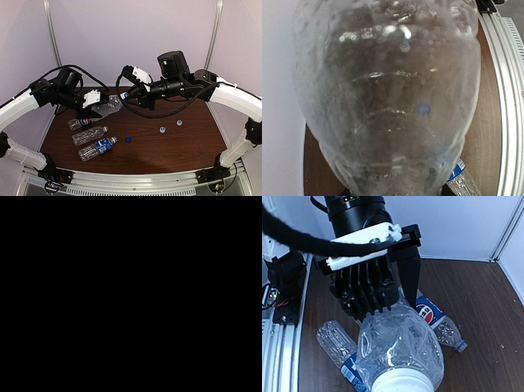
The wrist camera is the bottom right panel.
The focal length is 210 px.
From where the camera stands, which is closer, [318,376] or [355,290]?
[355,290]

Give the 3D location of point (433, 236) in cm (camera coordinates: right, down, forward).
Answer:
(14.3, -20.4, 71.9)

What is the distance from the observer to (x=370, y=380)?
0.361ft

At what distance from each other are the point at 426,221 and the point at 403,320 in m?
0.605

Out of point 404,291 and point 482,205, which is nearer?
point 404,291

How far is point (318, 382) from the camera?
1.312ft

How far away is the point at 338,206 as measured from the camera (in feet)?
0.589

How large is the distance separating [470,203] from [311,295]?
0.576m

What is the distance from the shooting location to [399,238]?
0.132m

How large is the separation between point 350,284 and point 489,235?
77.6 centimetres

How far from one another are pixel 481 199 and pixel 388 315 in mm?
659

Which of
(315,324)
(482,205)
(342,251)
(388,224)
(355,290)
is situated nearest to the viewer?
(342,251)

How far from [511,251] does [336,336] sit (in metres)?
0.714

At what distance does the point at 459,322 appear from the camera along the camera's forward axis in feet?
1.821

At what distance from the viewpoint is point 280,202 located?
1.770ft

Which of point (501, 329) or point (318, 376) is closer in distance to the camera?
point (318, 376)

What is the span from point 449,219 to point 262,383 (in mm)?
721

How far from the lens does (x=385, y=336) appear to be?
0.409ft

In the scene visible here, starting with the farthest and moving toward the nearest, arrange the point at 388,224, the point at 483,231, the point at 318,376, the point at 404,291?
the point at 483,231 > the point at 318,376 > the point at 404,291 > the point at 388,224

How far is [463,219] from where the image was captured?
678mm

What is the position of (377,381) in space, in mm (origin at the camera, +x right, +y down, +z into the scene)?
(-8, 42, 95)

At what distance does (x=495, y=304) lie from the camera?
62.6cm

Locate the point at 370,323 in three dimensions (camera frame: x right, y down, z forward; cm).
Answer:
(-1.5, 2.0, 14.0)
